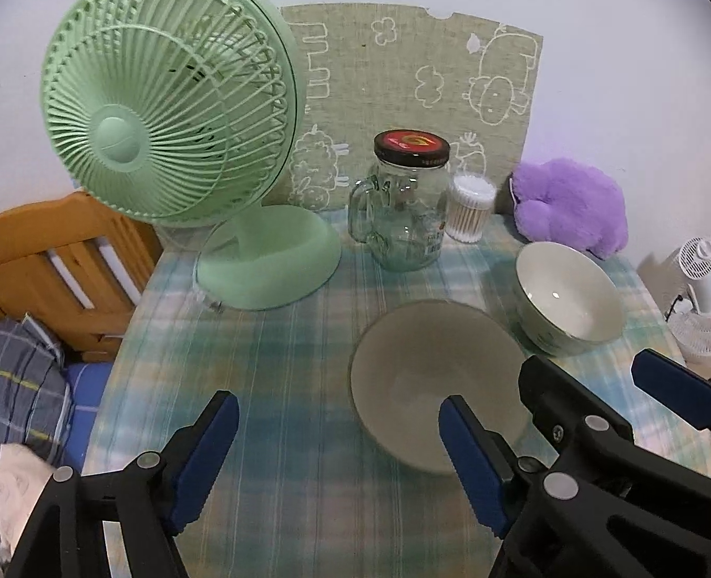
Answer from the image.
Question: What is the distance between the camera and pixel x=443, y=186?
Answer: 29.1 centimetres

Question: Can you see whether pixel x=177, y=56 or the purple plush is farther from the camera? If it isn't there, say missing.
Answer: the purple plush

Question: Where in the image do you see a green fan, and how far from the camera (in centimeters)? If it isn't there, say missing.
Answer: x=166, y=122, 13.9 centimetres

